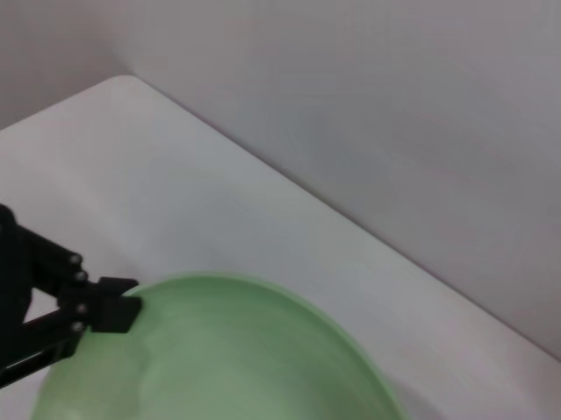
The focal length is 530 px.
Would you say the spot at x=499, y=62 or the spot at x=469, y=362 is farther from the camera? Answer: The spot at x=469, y=362.
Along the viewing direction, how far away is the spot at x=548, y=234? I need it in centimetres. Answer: Around 39.0 cm.
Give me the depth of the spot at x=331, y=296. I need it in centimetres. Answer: Around 48.8 cm.
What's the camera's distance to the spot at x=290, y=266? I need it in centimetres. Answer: Around 50.5 cm.
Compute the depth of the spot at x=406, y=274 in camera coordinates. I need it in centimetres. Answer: Around 50.4 cm.
